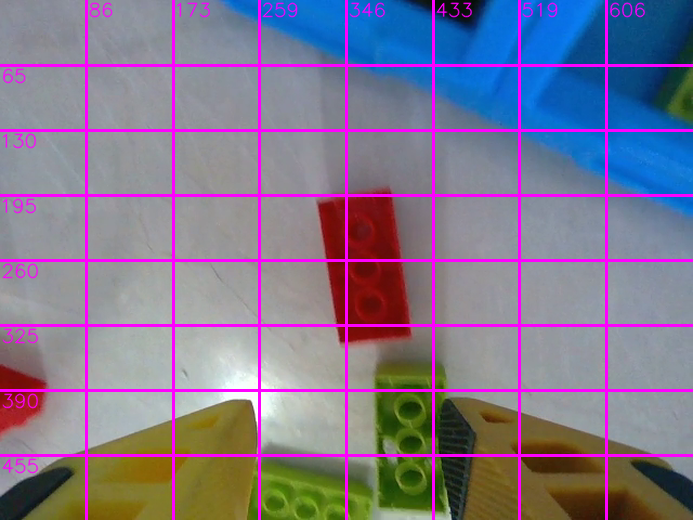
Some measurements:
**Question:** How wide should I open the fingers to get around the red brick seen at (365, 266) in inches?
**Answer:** Around 1.3 inches.

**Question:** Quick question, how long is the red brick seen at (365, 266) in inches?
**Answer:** Around 2.5 inches.

